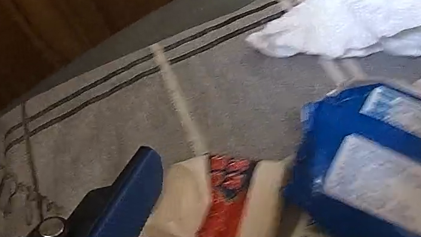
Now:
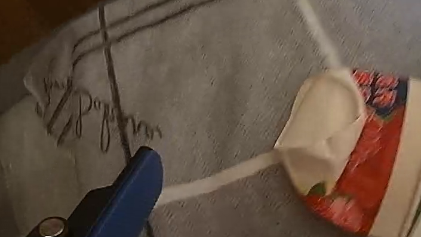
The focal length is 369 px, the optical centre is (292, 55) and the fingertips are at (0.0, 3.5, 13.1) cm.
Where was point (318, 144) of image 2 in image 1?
[169, 224]
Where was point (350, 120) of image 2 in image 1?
[195, 203]
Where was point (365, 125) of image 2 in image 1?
[212, 207]
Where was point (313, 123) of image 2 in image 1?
[169, 206]
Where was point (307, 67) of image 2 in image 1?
[177, 153]
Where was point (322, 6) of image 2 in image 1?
[192, 96]
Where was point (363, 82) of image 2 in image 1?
[216, 167]
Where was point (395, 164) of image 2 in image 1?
out of view
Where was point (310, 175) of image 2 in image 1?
out of view
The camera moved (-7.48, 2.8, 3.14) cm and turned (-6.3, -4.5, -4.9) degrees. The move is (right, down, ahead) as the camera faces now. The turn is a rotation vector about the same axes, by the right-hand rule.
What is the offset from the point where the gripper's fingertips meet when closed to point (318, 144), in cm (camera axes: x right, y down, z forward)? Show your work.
In image 1: (169, 224)
Lens distortion: too large to triangulate
Depth by eye ≈ 17.3 cm
Right of the camera = (x - centre x) * depth / focal length = (318 - 292) * 17.3 / 369 = 1.2 cm
Down from the camera = (y - centre y) * depth / focal length = (144 - 55) * 17.3 / 369 = 4.2 cm
Offset = (right, down, depth) - fingertips = (1.2, 4.2, 17.3) - (0.0, 3.5, 13.1) = (1.2, 0.7, 4.2) cm
Between the fingers? no
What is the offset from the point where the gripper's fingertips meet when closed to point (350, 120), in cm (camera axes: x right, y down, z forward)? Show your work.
In image 1: (195, 203)
Lens distortion: too large to triangulate
Depth by eye ≈ 18.0 cm
Right of the camera = (x - centre x) * depth / focal length = (350 - 292) * 18.0 / 369 = 2.8 cm
Down from the camera = (y - centre y) * depth / focal length = (120 - 55) * 18.0 / 369 = 3.2 cm
Offset = (right, down, depth) - fingertips = (2.8, 3.2, 18.0) - (0.0, 3.5, 13.1) = (2.8, -0.3, 4.9) cm
Between the fingers? no
